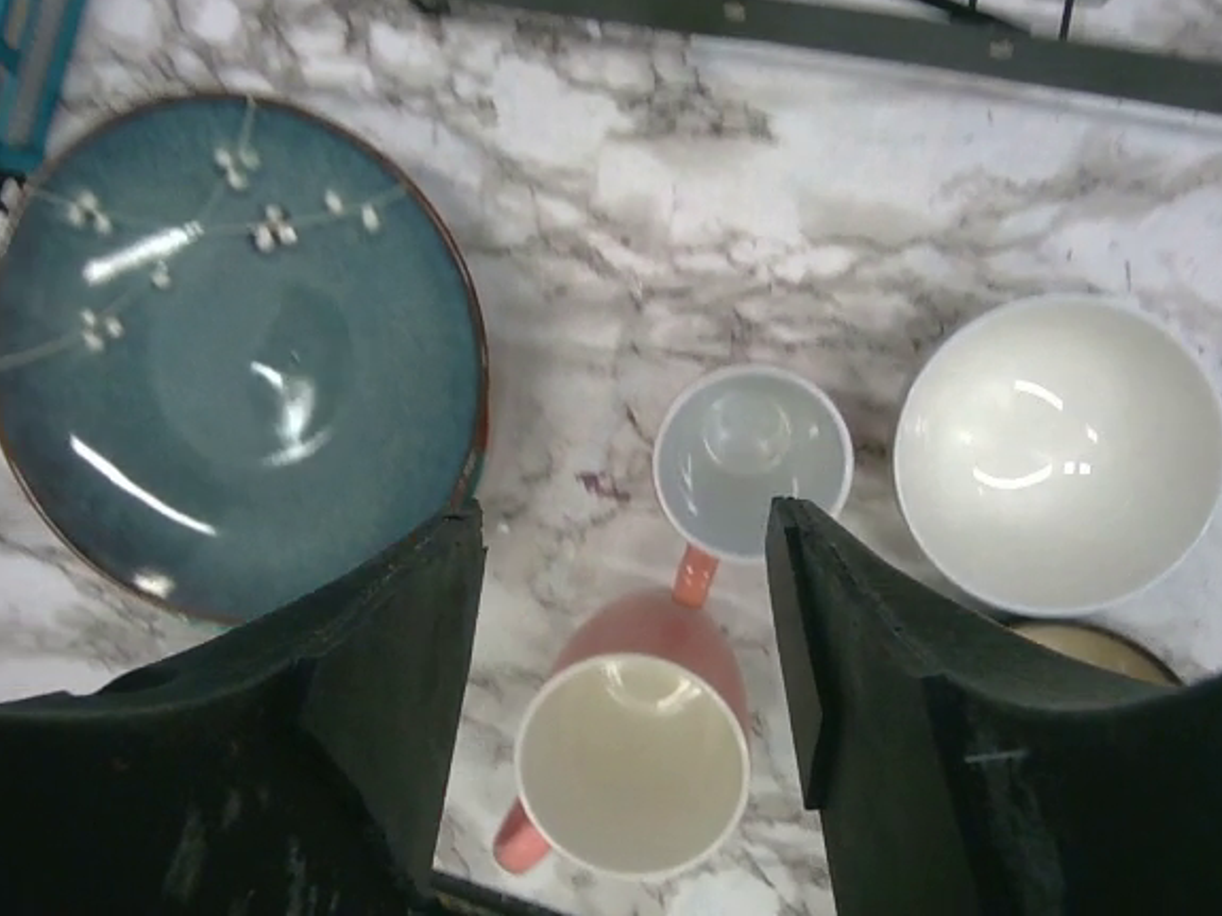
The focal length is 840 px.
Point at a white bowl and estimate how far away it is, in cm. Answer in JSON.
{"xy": [1063, 436], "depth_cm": 35.1}
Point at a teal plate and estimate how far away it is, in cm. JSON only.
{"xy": [236, 368], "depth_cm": 34.7}
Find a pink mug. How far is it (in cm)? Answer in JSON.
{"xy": [634, 736], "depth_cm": 38.1}
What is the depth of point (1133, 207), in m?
0.349
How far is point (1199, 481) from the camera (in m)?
0.301
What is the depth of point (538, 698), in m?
0.283
